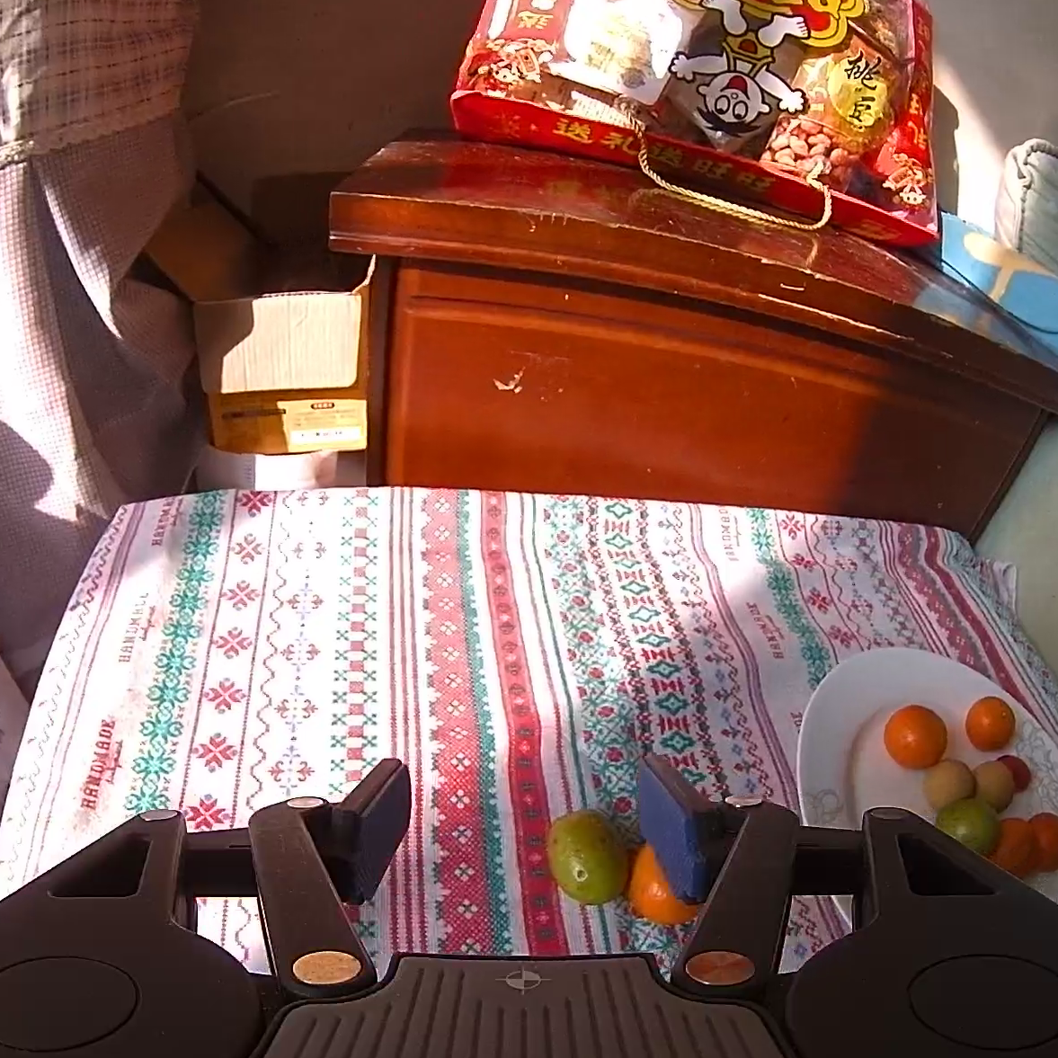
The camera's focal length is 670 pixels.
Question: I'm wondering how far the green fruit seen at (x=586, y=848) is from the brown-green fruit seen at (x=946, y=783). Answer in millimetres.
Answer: Around 179 millimetres.

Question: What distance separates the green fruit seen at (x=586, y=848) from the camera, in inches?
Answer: Close to 8.7 inches.

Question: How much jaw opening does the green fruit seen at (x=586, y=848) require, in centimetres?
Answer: roughly 2.7 centimetres

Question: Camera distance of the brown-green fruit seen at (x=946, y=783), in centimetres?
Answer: Around 26.1 centimetres.

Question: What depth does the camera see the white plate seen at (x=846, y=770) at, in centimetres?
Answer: Close to 27.6 centimetres.

